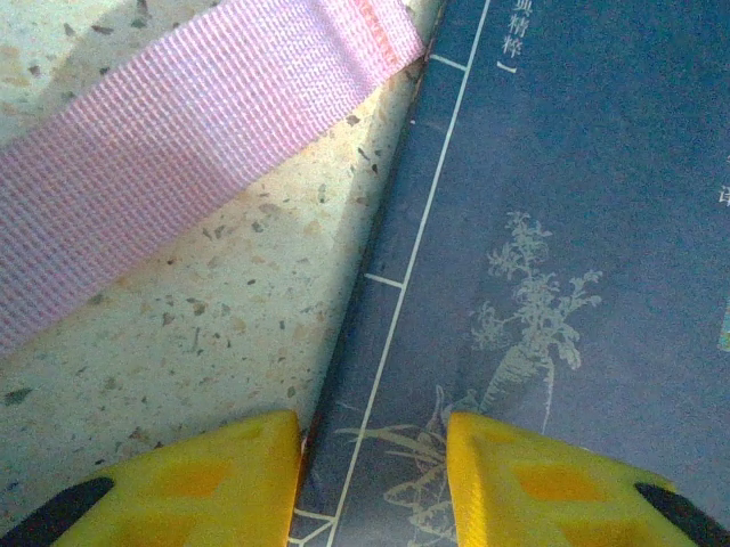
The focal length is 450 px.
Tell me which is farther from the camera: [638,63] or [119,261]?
[638,63]

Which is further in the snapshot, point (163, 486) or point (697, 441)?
point (697, 441)

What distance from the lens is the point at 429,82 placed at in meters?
0.093

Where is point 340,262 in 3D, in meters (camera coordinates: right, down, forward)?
(-0.005, -0.002, 0.096)

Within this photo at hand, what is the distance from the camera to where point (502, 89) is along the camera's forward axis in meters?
0.095

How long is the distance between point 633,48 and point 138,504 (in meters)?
0.130

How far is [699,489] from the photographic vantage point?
0.339 ft

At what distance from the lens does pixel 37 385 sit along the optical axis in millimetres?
72

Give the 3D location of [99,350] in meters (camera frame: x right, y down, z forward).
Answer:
(-0.045, 0.013, 0.075)

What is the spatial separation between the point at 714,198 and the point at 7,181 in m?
0.143

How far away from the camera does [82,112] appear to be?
0.069 metres

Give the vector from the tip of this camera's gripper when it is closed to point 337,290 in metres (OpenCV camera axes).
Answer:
(-0.007, -0.031, 0.003)

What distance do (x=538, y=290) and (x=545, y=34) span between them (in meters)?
0.056

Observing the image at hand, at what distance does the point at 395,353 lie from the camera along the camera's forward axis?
0.090 meters

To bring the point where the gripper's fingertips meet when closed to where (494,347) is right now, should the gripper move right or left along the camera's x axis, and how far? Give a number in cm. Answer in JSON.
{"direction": "right", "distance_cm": 2.6}

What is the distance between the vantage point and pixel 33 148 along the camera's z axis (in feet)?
0.223

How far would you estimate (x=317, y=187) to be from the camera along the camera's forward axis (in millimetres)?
92

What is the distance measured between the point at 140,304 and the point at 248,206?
26 millimetres

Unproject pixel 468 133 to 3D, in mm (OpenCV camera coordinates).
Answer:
(22, -29, 93)

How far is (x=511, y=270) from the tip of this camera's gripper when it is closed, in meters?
0.046

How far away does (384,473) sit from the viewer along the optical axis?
8.9cm

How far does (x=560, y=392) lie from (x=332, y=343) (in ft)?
0.168

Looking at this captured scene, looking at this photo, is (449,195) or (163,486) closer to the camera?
(163,486)

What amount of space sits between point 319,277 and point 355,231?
0.013m
